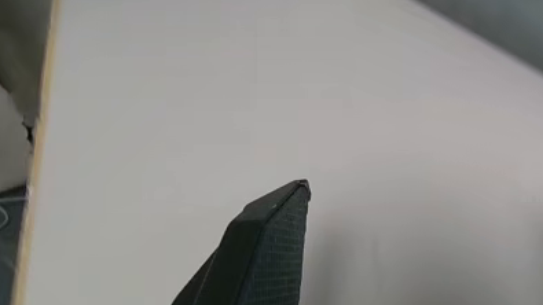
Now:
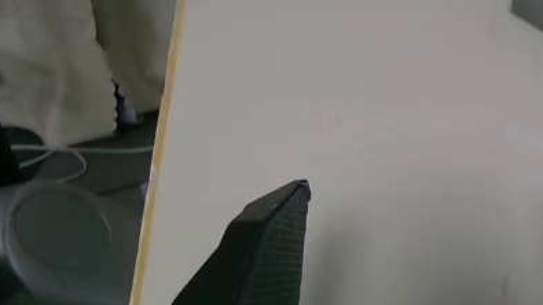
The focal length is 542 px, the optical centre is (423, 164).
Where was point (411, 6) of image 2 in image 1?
[289, 7]
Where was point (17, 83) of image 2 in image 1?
out of view
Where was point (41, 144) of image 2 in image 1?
out of view
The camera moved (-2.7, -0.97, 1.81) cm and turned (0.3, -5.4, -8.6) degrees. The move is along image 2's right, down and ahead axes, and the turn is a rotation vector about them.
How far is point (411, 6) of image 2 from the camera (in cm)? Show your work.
In image 1: (289, 7)
Lens distortion: small
With the camera's turn undone = (289, 7) rotated by (-0.3, 5.4, 8.6) degrees = (366, -2)
Disparity in x = 366 - 411 = -45 px
Pixels from centre = 366 - 423 = -57 px
Depth = (focal length * move right - pixels from centre * move ahead) / disparity = (542 * (-2.7) - (-57) * 1.81) / (-45) = (-1463.4 - (-103.17)) / (-45) = -1360.23 / (-45) = 30.2 cm
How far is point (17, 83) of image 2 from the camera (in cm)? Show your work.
In image 1: out of view, so can't triangulate
Depth ≈ 105.2 cm
